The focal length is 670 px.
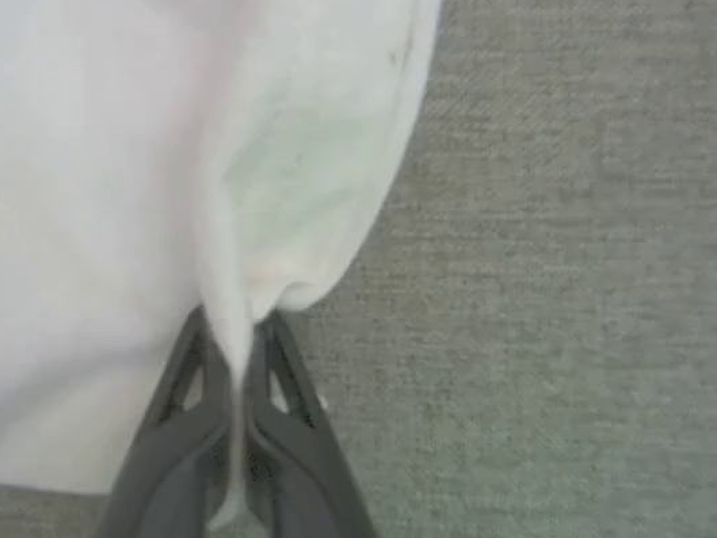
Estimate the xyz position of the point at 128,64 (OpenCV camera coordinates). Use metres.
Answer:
(-0.032, -0.029, 0.090)

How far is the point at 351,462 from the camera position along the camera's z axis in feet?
0.314

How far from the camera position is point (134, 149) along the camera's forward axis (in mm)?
91

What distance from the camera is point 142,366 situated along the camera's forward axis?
0.306 feet

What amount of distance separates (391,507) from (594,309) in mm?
39

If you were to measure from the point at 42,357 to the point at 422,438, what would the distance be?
0.054 m

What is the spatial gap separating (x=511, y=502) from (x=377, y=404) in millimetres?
22

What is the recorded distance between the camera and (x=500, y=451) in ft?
0.319

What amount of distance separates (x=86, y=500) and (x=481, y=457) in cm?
5.8

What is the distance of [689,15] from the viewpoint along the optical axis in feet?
0.330

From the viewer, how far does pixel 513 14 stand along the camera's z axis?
0.318 feet

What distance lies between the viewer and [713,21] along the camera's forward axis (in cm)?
10.1

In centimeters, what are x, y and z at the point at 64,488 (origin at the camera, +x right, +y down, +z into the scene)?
(-4.4, 3.3, 9.5)

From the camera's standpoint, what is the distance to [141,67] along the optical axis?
9.0cm

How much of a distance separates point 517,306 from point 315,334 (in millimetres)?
27

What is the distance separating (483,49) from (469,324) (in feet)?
0.123

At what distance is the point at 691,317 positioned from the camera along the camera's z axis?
0.332ft

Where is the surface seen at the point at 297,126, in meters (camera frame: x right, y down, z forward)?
(-0.008, -0.019, 0.089)
